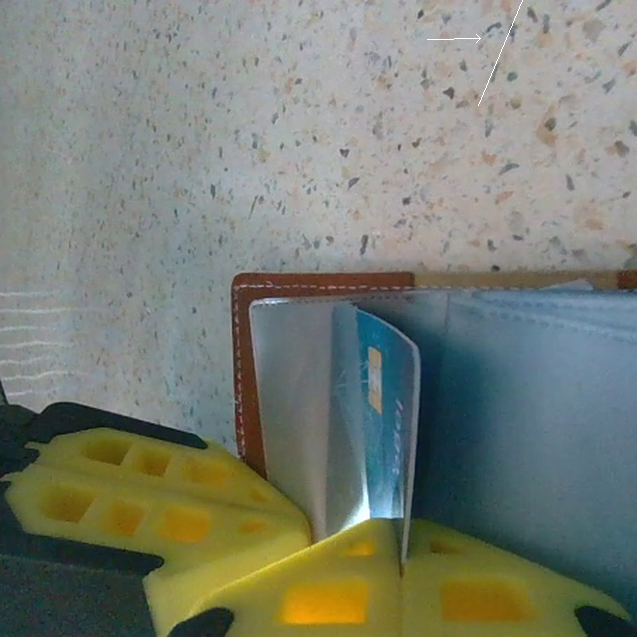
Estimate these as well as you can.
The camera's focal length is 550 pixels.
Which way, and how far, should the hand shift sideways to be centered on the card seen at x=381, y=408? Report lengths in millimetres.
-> left: 4mm
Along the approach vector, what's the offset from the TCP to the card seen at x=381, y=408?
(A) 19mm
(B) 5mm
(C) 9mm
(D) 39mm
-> (A) 19mm
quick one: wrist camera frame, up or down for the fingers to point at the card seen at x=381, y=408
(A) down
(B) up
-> (B) up
